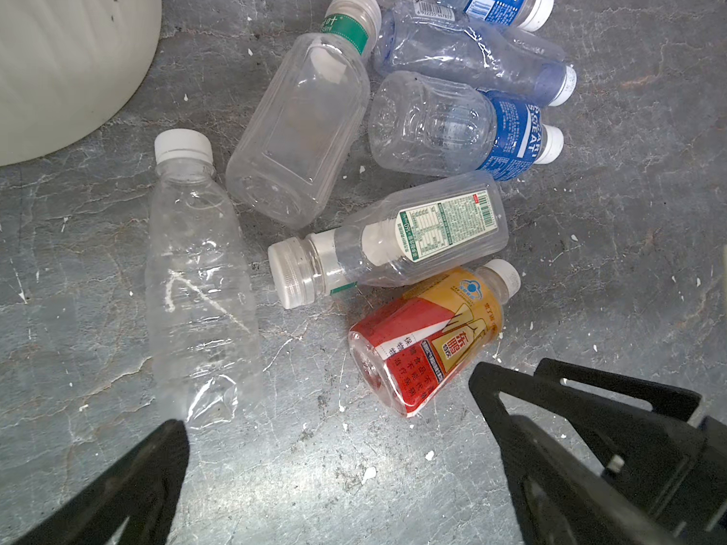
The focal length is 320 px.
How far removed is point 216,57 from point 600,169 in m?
0.390

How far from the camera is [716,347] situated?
1.376 feet

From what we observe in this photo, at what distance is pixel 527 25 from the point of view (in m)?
0.287

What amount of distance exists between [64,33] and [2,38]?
0.023m

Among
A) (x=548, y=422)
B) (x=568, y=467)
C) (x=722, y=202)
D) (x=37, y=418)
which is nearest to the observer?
(x=568, y=467)

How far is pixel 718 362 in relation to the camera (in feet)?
1.372

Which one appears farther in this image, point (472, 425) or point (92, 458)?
point (472, 425)

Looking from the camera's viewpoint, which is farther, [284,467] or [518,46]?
[518,46]

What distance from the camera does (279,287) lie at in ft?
0.631

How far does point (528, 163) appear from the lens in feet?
0.841

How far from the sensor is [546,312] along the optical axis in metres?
0.321

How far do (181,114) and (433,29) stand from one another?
0.185 meters

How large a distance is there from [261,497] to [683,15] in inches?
28.16

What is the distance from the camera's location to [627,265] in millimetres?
369

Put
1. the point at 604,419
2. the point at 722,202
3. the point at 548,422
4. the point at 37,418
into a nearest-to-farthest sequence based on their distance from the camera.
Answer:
the point at 604,419
the point at 37,418
the point at 548,422
the point at 722,202

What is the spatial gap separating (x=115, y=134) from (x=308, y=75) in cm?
12.9

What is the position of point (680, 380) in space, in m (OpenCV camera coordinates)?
(0.354, 0.112, 0.390)

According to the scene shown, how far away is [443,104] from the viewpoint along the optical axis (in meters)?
0.217

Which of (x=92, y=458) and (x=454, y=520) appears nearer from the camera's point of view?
(x=92, y=458)

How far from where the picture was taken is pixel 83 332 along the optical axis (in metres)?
0.186

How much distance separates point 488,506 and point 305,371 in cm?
19.2

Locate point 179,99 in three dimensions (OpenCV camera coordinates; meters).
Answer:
(-0.126, -0.110, 0.209)

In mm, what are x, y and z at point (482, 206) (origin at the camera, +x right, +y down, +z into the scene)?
(80, -43, 223)
